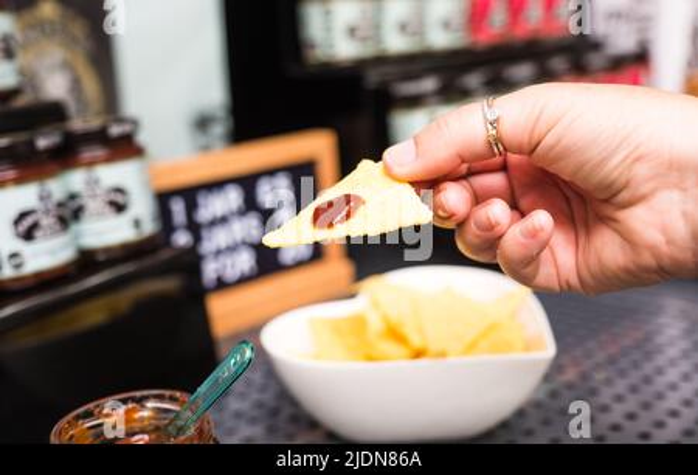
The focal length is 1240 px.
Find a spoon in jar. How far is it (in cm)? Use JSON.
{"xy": [211, 390], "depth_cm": 55.4}
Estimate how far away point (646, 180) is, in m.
0.654
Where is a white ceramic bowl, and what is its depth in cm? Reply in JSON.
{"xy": [411, 381], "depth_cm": 64.7}
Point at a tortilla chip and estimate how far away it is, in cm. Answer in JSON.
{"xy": [368, 216], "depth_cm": 57.8}
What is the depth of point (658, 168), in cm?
64.6
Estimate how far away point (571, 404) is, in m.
0.725
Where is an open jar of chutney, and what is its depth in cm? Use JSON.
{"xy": [131, 421], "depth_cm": 58.7}
